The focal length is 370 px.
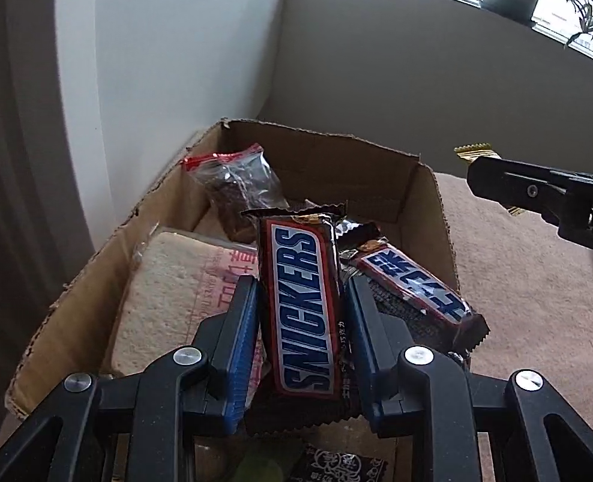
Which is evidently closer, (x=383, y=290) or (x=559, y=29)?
(x=383, y=290)

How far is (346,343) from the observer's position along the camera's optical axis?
10.7cm

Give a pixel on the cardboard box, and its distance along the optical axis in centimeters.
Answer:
[436,205], 23.0 centimeters

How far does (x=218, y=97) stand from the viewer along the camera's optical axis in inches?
17.67

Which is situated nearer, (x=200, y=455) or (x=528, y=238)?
(x=200, y=455)

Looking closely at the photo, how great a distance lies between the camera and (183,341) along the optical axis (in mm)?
148

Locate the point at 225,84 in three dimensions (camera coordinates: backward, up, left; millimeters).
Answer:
(-458, 209, 97)

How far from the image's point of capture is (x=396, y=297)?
0.494 feet

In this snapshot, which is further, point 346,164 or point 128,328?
point 346,164

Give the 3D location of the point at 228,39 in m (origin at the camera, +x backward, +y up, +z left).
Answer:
(-0.415, 0.254, 0.088)

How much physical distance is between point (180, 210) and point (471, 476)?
22.1 cm

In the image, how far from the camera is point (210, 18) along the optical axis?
33.5 cm

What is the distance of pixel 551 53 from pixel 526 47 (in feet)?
0.232

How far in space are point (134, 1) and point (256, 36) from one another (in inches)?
15.46

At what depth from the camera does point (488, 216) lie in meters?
0.341

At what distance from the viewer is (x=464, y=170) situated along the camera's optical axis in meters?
0.836

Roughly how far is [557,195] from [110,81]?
9.73 inches

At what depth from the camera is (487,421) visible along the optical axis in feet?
0.223
